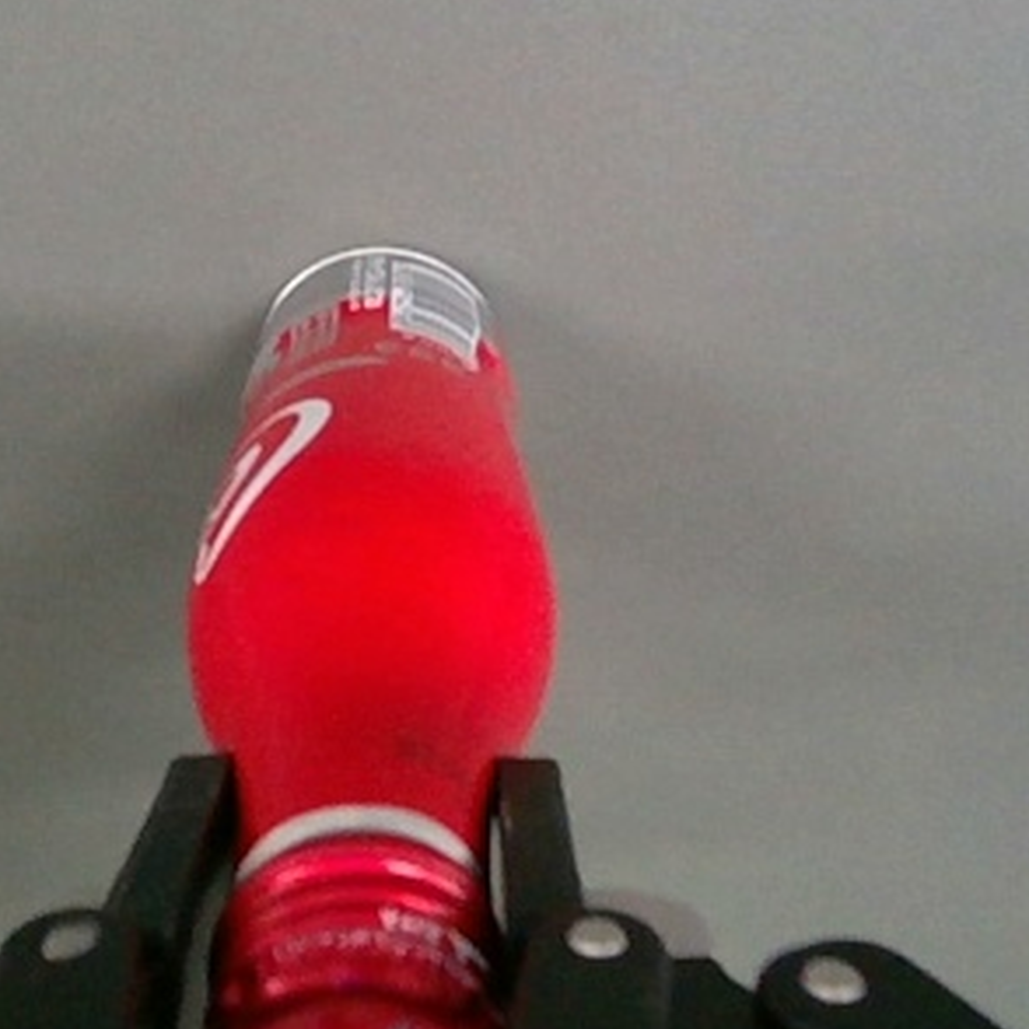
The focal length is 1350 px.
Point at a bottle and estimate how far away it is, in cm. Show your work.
Location: (372, 603)
Endpoints: (204, 719), (533, 719)
Span in the image = 533 - 204 = 329 px
Actual span: about 4.1 cm
Depth = focal length * actual span / span in the image = 1350 * 4.1 / 329 = 16.8 cm
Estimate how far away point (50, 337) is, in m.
0.275
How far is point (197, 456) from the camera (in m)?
0.286
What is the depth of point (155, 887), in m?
0.121
